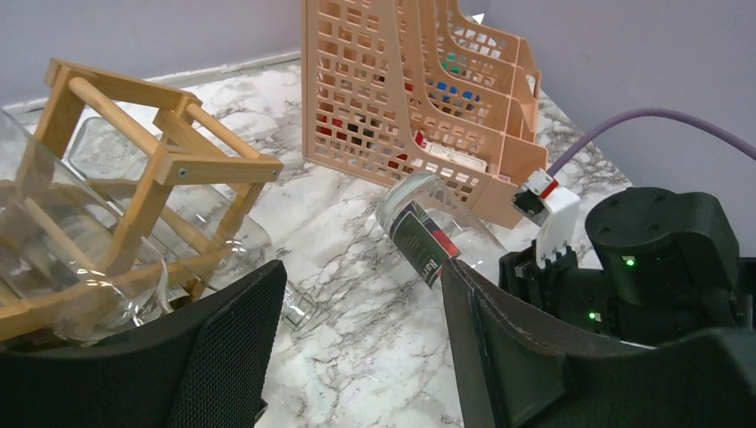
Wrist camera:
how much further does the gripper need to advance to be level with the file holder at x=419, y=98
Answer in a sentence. In the pointing direction, the distance still to close between the jaws and the file holder at x=419, y=98 is 370mm.
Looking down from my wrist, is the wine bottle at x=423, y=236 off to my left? No.
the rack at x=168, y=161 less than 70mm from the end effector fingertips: No.
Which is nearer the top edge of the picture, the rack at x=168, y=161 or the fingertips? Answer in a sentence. The rack at x=168, y=161 is nearer the top of the picture than the fingertips.
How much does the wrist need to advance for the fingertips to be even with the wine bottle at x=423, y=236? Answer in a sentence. The forward offset of the wine bottle at x=423, y=236 from the gripper's fingertips along the tool axis is 162mm.
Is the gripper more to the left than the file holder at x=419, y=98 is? Yes.
